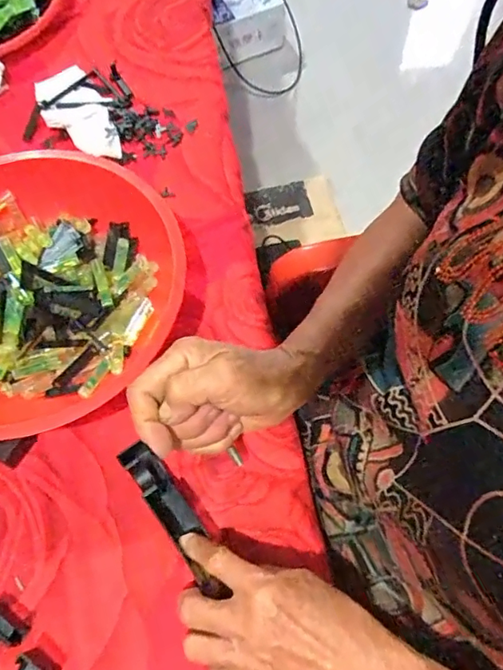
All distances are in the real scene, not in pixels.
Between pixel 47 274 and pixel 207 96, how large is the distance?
0.29 m

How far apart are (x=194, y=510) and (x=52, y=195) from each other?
0.30m

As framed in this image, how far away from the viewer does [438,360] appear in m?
0.26

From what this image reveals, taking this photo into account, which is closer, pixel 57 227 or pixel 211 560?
pixel 211 560

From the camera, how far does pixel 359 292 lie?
359 millimetres

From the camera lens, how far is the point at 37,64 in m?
0.59

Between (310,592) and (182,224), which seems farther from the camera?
(182,224)

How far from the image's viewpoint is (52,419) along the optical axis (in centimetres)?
33.1

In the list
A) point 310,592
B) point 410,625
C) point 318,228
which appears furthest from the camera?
point 318,228

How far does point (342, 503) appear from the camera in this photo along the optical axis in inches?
15.33

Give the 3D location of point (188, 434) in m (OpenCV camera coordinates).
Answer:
(-0.040, 0.062, 0.314)

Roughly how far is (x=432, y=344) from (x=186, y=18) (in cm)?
57.0

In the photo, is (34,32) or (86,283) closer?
(86,283)

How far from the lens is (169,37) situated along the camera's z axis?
0.61m

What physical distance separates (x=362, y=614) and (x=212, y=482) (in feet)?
0.46

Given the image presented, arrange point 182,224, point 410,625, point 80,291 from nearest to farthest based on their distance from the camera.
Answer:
point 410,625
point 80,291
point 182,224

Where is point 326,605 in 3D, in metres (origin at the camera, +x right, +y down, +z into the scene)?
(0.042, 0.154, 0.288)

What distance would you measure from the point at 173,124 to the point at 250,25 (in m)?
0.92

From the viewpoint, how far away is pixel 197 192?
51.5cm

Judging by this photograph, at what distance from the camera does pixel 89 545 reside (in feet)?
1.17

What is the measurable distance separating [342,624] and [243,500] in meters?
0.12

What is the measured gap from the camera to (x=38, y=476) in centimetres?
38.1

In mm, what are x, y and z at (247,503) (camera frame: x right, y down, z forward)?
(-4, 126, 375)
